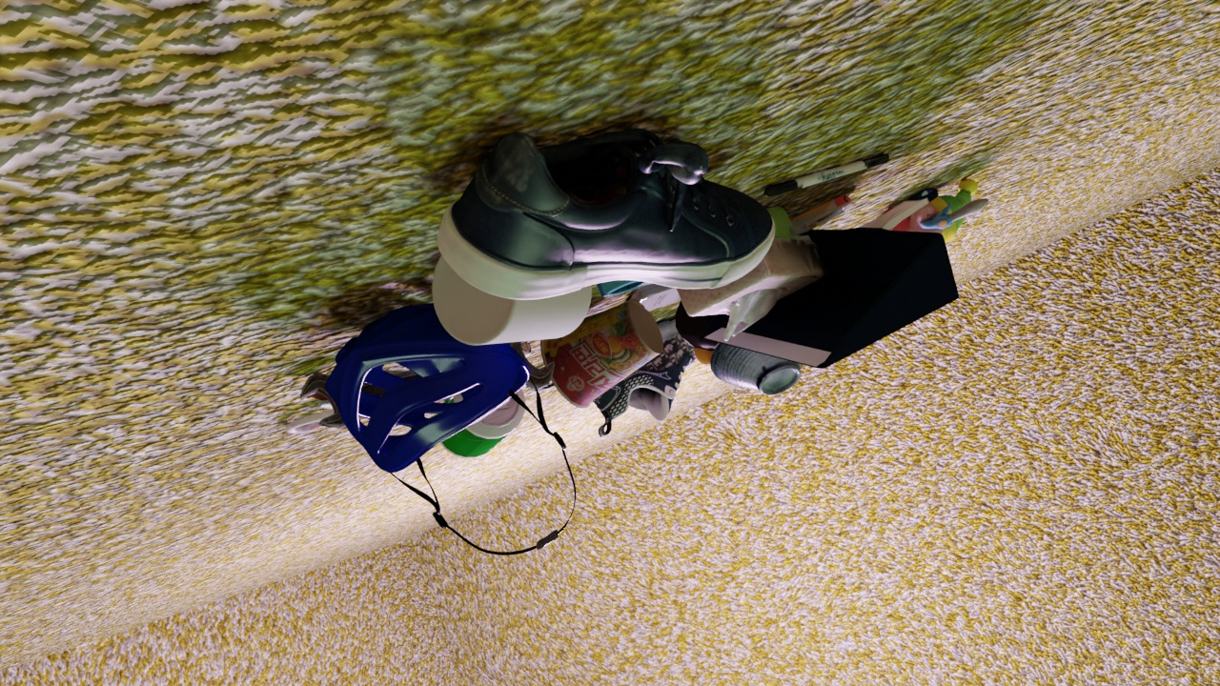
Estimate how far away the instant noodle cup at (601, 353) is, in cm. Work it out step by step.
Edge pixels: (552, 381), (657, 324)
Physical size ≈ 13.4 cm
Apparent size = √((657 - 552)² + (381 - 324)²) = 119 px
Focal length ≈ 870 px
Depth = focal length · physical size / apparent size = 870 · 13.4 / 119 = 98.0 cm
